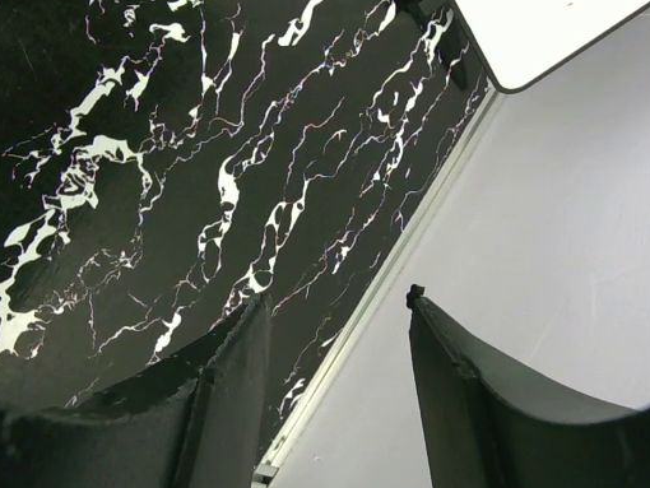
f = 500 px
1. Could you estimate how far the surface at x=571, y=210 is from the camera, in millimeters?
472 millimeters
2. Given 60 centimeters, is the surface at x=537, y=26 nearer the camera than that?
yes
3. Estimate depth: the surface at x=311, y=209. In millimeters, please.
398 millimeters
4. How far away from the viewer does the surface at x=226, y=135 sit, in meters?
0.335 meters
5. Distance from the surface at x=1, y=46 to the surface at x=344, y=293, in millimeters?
302 millimeters
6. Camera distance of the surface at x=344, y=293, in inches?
17.6 inches
